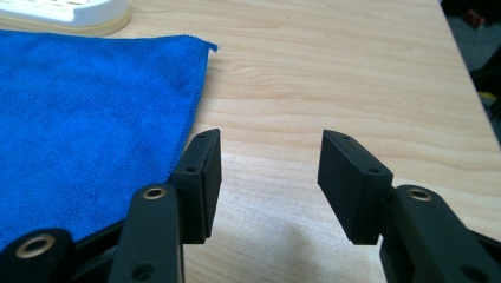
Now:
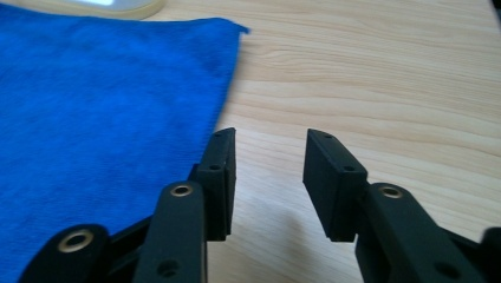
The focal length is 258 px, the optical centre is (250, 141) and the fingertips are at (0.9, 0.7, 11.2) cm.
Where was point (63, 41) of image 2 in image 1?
[18, 60]
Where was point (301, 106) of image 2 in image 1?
[271, 124]
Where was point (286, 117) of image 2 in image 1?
[256, 136]
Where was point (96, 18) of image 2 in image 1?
[55, 34]
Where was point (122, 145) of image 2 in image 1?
[82, 174]
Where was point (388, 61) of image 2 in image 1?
[354, 76]
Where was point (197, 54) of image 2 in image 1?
[164, 73]
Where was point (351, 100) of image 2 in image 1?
[320, 117]
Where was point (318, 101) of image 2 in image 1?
[287, 119]
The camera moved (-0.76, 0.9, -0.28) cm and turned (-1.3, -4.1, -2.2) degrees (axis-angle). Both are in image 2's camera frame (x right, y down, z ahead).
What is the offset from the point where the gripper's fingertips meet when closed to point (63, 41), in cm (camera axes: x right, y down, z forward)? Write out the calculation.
Same point in image 1: (18, 60)
Lens distortion: small
Corrected for the turn = (18, 60) rotated by (1.3, 4.1, 2.2) degrees = (51, 50)
Disparity in x = 51 - 63 = -12 px
Pixels from centre = 51 - 250 = -199 px
Depth = (focal length × move right - pixels from centre × move ahead) / disparity = (258 × (-0.76) - (-199) × (-0.28)) / (-12) = (-196.08 - 55.72) / (-12) = -251.8 / (-12) = 21.0 cm
Right of the camera ≈ -15.4 cm
Down from the camera ≈ -8.2 cm
From the fingertips = (right, down, depth) - fingertips = (-15.4, -8.2, 21.0) - (0.9, 0.7, 11.2) = (-16.3, -8.9, 9.8) cm
Between the fingers? no
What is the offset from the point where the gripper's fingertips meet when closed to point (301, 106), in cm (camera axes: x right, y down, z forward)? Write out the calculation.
Same point in image 1: (271, 124)
Lens distortion: small
Corrected for the turn = (271, 124) rotated by (1.3, 4.1, 2.2) degrees = (291, 119)
Disparity in y = 119 - 106 = 13 px
Pixels from centre = 119 - 141 = -22 px
Depth = (focal length × move down - pixels from centre × move ahead) / disparity = (258 × 0.9 - (-22) × (-0.28)) / 13 = (232.2 - 6.16) / 13 = 226.04 / 13 = 17.4 cm
Right of the camera = (x - centre x) × depth / focal length = (301 - 250) × 17.4 / 258 = 3.4 cm
Down from the camera = (y - centre y) × depth / focal length = (106 - 141) × 17.4 / 258 = -2.4 cm
From the fingertips = (right, down, depth) - fingertips = (3.4, -2.4, 17.4) - (0.9, 0.7, 11.2) = (2.5, -3.1, 6.2) cm
Between the fingers? no
